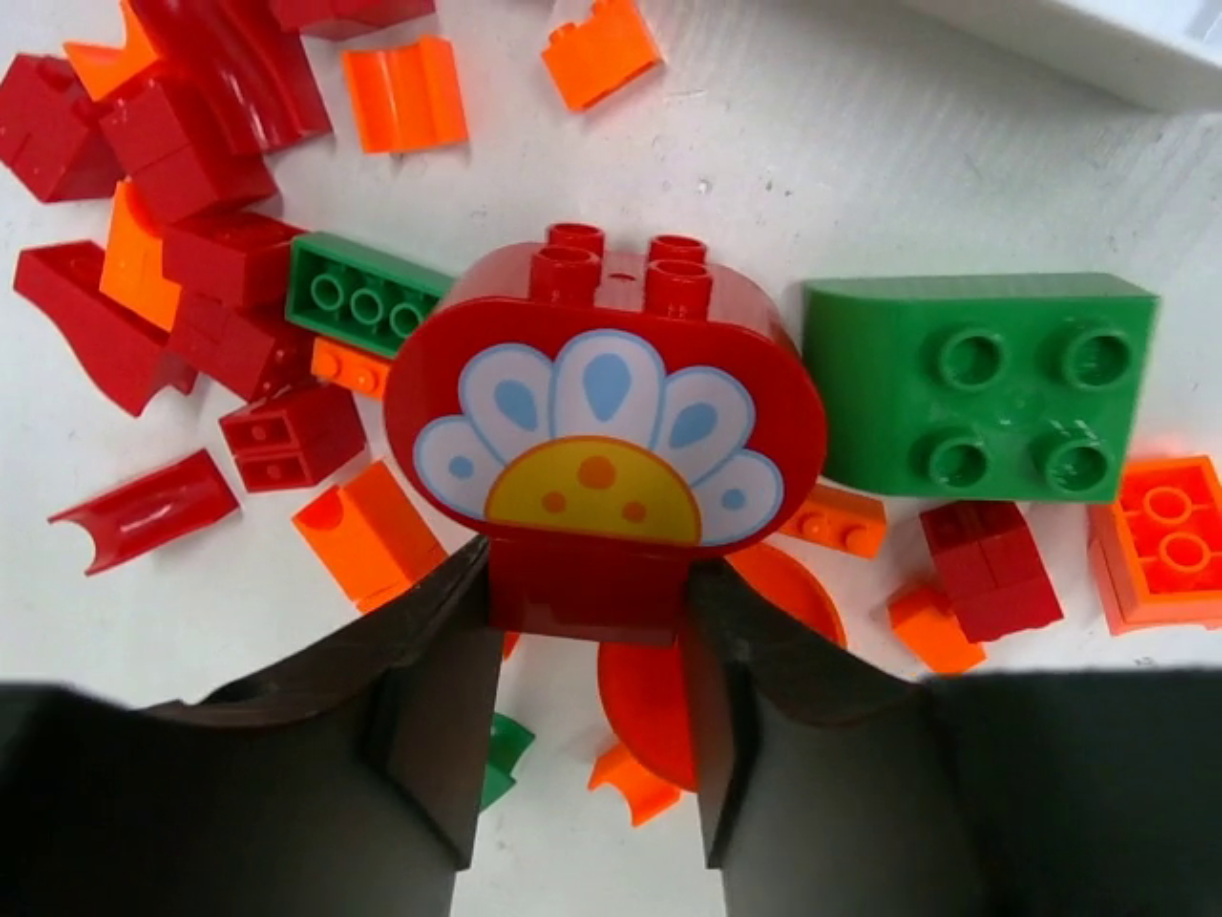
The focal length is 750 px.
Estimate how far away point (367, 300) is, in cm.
13.7
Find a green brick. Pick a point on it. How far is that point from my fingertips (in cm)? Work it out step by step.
Where the fingertips would meet: at (587, 550), depth ≈ 14.9 cm
Green brick: at (354, 295), depth ≈ 13.3 cm
Forward = object depth − fingertip depth = 13.3 − 14.9 = -1.6 cm
Right of the fingertips ≈ -4.1 cm
Down from the fingertips ≈ -4.7 cm
Straight-line distance = √(forward² + right² + down²) = √((-1.6)² + (-4.1)² + (-4.7)²) = 6.4 cm
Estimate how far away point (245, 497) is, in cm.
17.2
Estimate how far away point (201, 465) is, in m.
0.17
